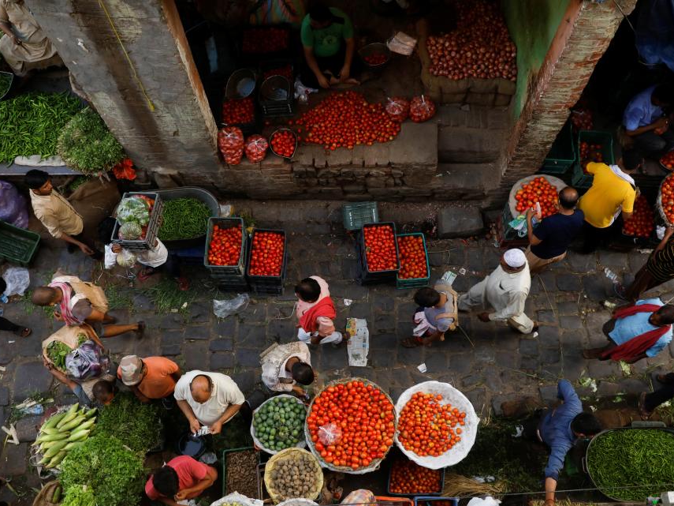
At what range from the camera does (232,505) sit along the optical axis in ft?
17.1

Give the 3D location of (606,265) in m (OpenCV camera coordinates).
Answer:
(3.98, 0.19, 7.58)

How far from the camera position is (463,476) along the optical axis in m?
6.17

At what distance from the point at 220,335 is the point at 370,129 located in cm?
366

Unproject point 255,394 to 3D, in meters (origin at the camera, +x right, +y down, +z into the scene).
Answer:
(-1.07, 1.85, 6.80)

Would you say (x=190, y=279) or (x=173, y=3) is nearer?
(x=173, y=3)

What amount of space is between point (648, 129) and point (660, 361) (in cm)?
324

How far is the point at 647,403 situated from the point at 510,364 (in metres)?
1.65

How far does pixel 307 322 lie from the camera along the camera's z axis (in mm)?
6111

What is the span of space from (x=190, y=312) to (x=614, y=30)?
6.22 meters

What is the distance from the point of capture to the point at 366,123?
7.60m

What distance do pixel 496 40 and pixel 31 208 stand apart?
7507mm

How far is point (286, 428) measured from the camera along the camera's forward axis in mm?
5813

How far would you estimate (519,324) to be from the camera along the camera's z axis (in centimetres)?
674

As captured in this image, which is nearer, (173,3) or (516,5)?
(173,3)

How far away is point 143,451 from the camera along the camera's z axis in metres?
5.79

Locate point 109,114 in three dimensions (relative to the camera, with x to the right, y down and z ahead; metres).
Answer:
(-2.88, -1.76, 6.58)

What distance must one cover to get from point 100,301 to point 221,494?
2.80 metres

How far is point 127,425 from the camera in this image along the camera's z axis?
581 centimetres

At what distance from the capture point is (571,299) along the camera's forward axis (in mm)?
7359

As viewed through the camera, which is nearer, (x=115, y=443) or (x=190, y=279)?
(x=115, y=443)
